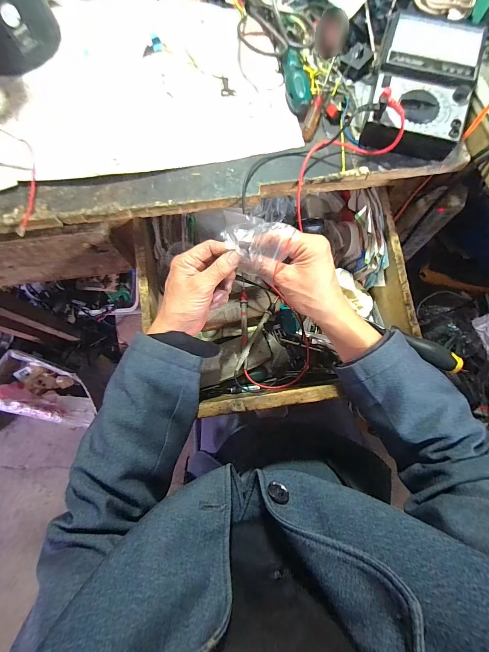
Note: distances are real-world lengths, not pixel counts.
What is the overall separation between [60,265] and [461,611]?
2.001ft

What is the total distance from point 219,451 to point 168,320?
316mm

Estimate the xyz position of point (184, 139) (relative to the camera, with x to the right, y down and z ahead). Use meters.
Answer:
(-0.077, -0.242, 0.366)

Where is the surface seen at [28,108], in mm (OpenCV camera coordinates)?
(-291, -293, 380)

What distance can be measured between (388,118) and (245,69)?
0.213 meters

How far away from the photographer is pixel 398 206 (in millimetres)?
471

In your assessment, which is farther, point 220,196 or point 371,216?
point 371,216

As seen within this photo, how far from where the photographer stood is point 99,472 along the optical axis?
306 millimetres

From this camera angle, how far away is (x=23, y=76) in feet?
1.305

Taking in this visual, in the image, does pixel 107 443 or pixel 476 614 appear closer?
pixel 476 614

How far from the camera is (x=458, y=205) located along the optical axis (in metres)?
0.453

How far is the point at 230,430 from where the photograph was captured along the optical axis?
550 mm

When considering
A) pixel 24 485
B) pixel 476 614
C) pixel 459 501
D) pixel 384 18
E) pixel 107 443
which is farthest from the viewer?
pixel 24 485

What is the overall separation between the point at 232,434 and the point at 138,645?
1.170ft

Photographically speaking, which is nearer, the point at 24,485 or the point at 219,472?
the point at 219,472

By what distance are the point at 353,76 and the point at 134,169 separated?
0.322 meters

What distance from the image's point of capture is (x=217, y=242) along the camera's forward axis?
1.127ft

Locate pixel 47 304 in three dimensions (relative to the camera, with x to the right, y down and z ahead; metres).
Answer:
(-0.637, -0.070, 0.910)

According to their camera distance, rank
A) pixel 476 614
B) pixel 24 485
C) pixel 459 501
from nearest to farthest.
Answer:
pixel 476 614 < pixel 459 501 < pixel 24 485

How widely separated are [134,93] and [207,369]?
39.8 cm

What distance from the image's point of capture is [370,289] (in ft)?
1.630

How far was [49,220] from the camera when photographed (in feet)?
1.106

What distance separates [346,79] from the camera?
0.386 m
